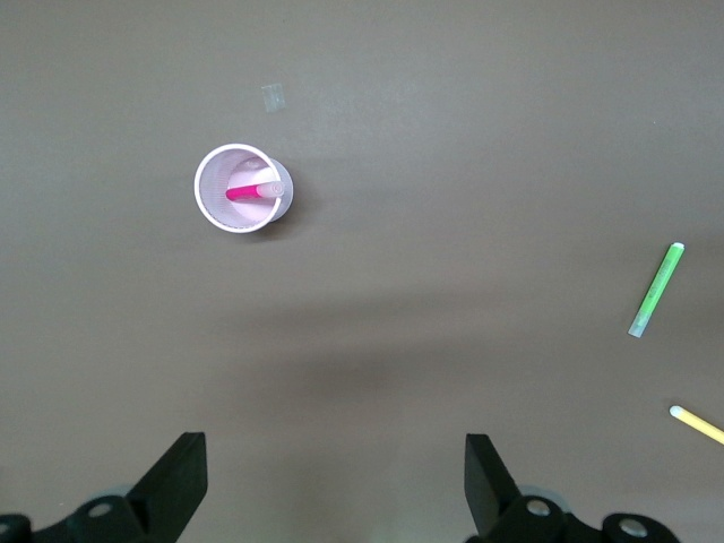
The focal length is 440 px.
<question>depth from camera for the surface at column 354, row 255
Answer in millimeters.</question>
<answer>555</answer>
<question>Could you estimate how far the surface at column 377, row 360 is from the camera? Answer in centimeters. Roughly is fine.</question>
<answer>58</answer>
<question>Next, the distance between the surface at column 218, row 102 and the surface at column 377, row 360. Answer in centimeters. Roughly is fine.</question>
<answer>38</answer>
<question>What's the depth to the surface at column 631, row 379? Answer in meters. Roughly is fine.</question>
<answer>0.59</answer>
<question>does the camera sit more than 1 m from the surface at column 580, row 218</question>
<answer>No</answer>
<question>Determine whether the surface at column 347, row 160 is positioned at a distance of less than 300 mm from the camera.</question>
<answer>No</answer>
